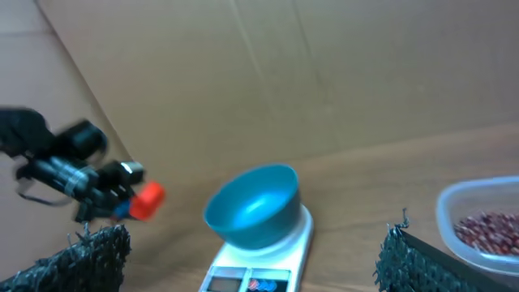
Should the TCP slide left or right to align with the scale at <268, 268>? Answer in a sentence.
Answer:
The scale at <268, 268> is positioned to the gripper's right.
need to line the fingers up with the bowl at <251, 207>, which way, left or right? Answer in a sentence.
Answer:
The bowl at <251, 207> is positioned to the gripper's left.
What vertical jog, in the gripper frame, puts the fingertips in line with the scale at <268, 268> (mm)? A rough figure will do. Answer in a sentence.
Answer:
In the end effector frame, the vertical misalignment between the approach axis and the scale at <268, 268> is 256mm down.
How far forward along the approach axis does the scale at <268, 268> sit relative to the gripper's fingertips (mm)? A rough figure will do. Answer in a sentence.
Answer:
The axial distance from the jaws to the scale at <268, 268> is 204mm.
Looking at this photo, what's the depth of the bowl at <251, 207> (mm)? A rough figure will do. Answer in a sentence.
Answer:
The bowl at <251, 207> has a depth from the camera of 508mm.
